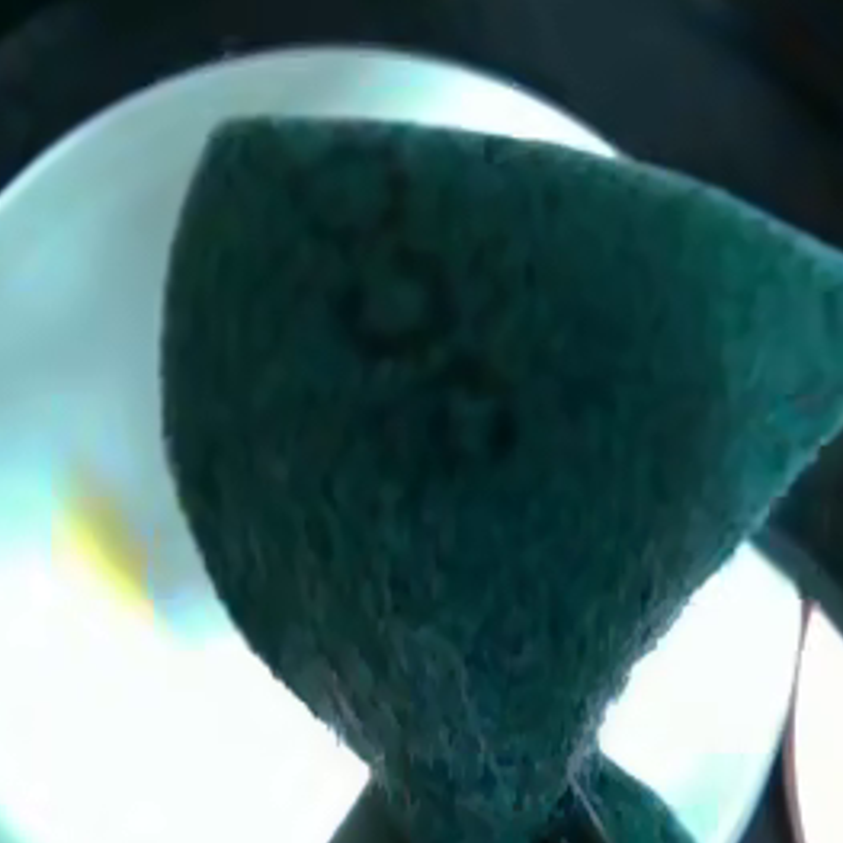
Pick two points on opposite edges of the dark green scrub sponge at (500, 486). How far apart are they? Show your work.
Real size ≈ 5.1 cm
Opposite edges: (404, 838), (591, 158)
Size in the image = √((591 - 404)² + (838 - 158)²) = 705 px
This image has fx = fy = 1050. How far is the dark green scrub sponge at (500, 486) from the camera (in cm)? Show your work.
Depth = focal length × real size / size in the image = 1050 × 5.1 / 705 = 7.6 cm
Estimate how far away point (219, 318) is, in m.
0.080
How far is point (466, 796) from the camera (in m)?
0.074
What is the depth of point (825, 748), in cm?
25.2
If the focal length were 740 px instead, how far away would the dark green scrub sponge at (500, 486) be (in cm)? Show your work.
Depth = focal length × real size / size in the image = 740 × 5.1 / 705 = 5.4 cm
